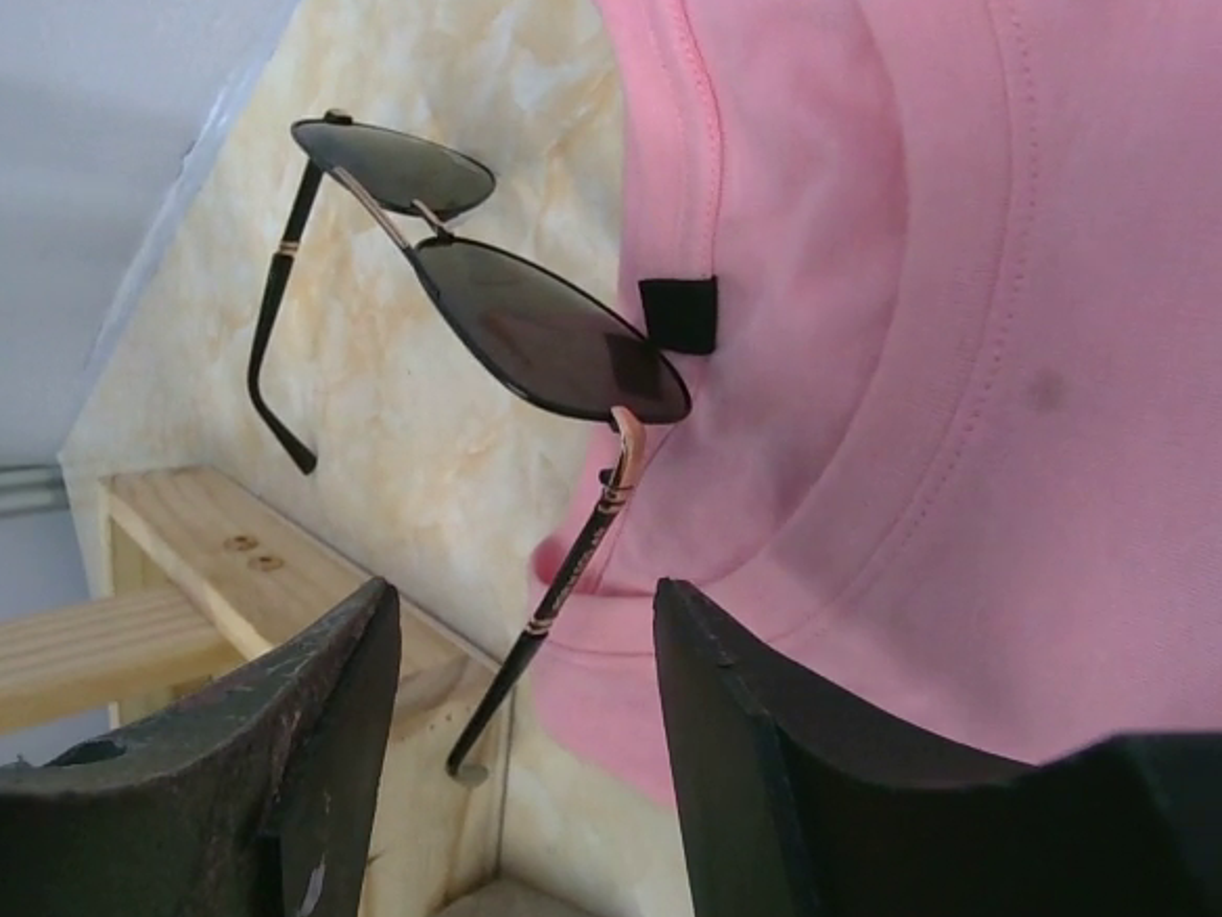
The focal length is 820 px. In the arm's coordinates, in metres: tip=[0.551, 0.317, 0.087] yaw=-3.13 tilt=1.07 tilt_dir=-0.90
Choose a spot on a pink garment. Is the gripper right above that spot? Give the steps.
Pink garment: at (940, 476)
Where the gripper would land: (591, 580)
Offset right in the picture ≈ 0.056 m
Offset up in the picture ≈ 0.023 m
Picture right, in the arm's axes = (cos(yaw), sin(yaw)) = (cos(-3.13), sin(-3.13)) = (-1.000, -0.012)
Picture up, in the arm's axes = (-sin(yaw), cos(yaw)) = (0.012, -1.000)
Move = offset right · picture right + offset up · picture up = 0.056 · (-1.000, -0.012) + 0.023 · (0.012, -1.000) = (-0.056, -0.024) m
New position = tip + move = (0.551, 0.317) + (-0.056, -0.024) = (0.495, 0.293) m
Length of the move = √((-0.056)² + (-0.024)²) = 0.061 m
Lined up (within 0.02 m)? 0.061 ≥ 0.02, so no
